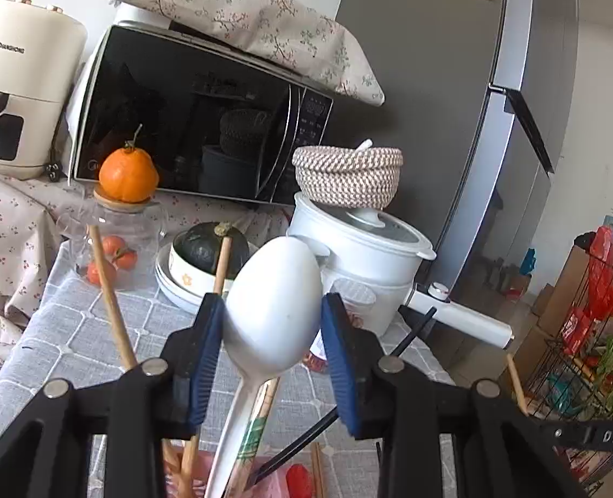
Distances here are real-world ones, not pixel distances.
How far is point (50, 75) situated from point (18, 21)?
0.117 meters

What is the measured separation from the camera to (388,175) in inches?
18.34

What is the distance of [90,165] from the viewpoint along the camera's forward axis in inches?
16.23

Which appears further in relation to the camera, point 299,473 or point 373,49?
point 373,49

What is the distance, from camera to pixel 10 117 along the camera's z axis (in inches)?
12.97

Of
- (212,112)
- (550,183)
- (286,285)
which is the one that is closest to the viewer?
(286,285)

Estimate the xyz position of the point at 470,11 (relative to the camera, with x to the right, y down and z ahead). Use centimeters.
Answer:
(39.7, -52.6, 55.2)

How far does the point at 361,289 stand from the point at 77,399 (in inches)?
15.00

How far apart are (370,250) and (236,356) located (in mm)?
347

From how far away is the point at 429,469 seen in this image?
49mm

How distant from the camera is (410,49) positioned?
2.242 feet

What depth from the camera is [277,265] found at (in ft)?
0.392

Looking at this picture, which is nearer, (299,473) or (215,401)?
(299,473)

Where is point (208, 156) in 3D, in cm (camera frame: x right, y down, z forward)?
(-16.8, -15.8, 53.9)

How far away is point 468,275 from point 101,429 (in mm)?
738

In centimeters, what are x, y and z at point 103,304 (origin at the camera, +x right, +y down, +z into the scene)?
(-26.0, 7.8, 37.2)

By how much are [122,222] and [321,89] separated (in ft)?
1.456

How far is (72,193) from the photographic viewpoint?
437mm

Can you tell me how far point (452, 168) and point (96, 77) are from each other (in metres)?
0.666

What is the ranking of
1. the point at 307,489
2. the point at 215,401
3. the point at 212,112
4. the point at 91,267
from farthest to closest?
the point at 212,112
the point at 91,267
the point at 215,401
the point at 307,489

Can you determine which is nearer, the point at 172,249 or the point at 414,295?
the point at 172,249

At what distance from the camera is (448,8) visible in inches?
23.20

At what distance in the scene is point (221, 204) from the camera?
0.623 meters
